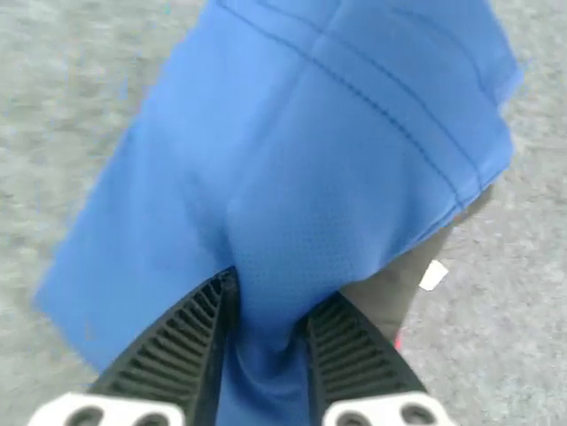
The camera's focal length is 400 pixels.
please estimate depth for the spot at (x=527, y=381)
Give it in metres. About 0.305 m.
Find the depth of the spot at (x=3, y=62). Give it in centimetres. About 21.5 cm.
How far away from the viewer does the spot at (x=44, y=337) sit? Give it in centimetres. About 21.6 cm.
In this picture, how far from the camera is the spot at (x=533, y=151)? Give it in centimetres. About 31.1 cm.
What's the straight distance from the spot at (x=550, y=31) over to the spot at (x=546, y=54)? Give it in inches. About 0.8 in.
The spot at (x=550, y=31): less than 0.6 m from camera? Yes.
